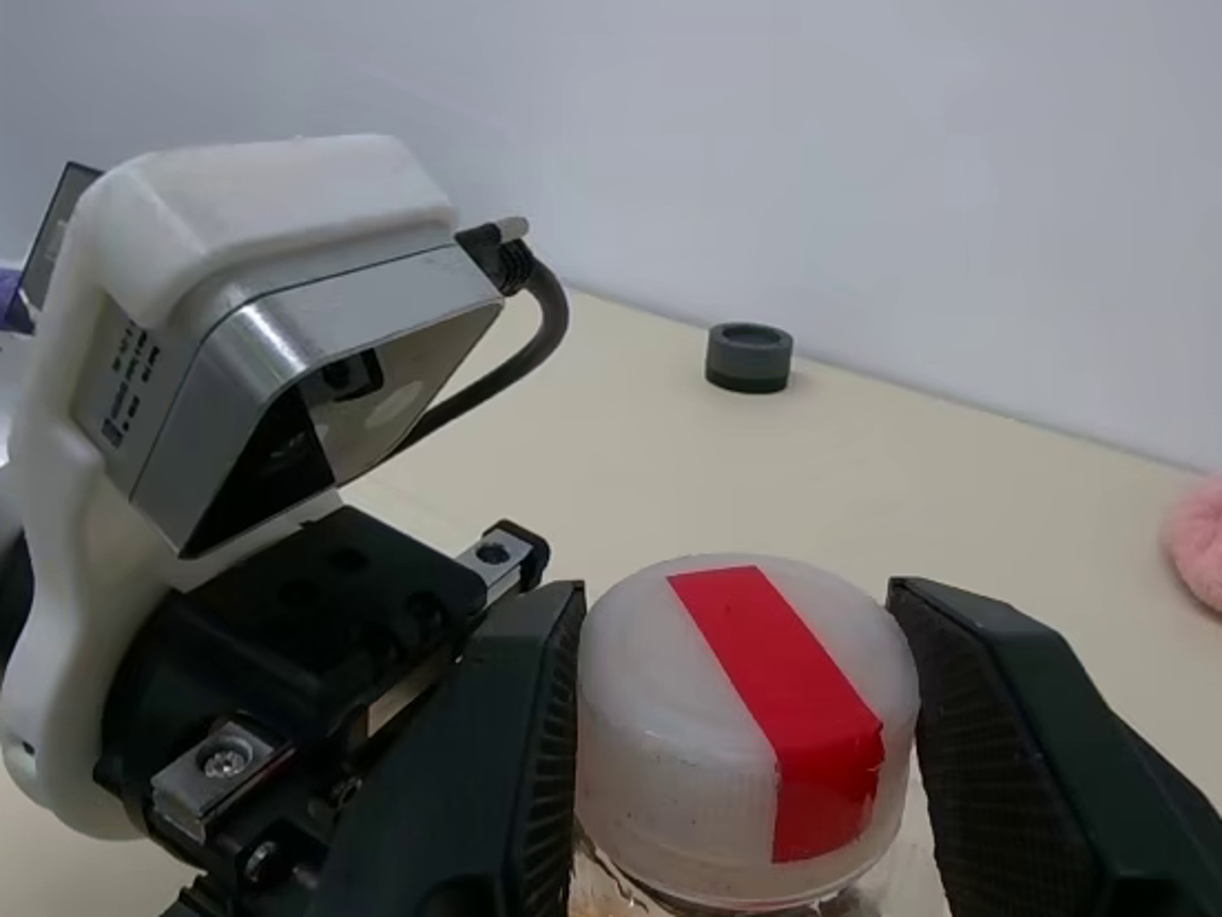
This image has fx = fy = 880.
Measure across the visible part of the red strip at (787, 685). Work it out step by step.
True size ≈ 3.2 cm
Endpoints: (744, 568), (846, 842)
Size in the image = √((846 - 744)² + (842 - 568)²) = 292 px
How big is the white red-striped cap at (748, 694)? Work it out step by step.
True size ≈ 3.8 cm
Endpoints: (748, 557), (748, 907)
Size in the image = 907 - 557 = 350 px
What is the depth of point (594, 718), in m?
0.088
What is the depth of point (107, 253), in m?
0.087
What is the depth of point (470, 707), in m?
0.072
